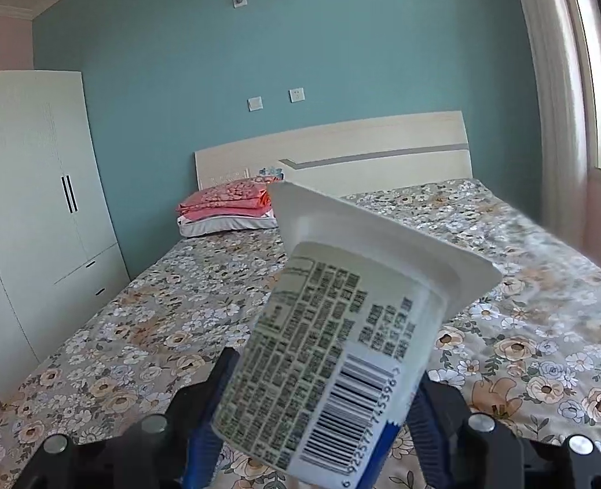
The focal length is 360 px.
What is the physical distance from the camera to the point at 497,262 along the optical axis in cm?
99.3

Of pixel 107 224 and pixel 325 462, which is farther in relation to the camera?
pixel 107 224

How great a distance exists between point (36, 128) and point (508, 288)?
8.876 feet

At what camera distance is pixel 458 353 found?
0.65m

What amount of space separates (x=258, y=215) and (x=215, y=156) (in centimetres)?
69.7

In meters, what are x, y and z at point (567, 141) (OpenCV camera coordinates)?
(1.464, -0.609, 1.502)

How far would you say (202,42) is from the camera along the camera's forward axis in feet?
6.90

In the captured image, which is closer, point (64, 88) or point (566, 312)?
point (566, 312)

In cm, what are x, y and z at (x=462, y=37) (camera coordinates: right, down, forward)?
(102.3, -137.4, 186.2)

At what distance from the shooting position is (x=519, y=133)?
6.498ft

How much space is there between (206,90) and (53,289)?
166.1 centimetres

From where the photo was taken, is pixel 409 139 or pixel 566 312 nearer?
pixel 566 312

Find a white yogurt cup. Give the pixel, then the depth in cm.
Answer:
(347, 352), 7.1 cm

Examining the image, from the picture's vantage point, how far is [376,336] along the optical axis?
7.2cm

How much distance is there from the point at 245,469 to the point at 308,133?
78.84 inches

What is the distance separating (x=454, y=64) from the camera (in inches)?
75.93

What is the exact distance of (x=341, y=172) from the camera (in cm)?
217.5

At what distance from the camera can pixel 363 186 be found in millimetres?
2168
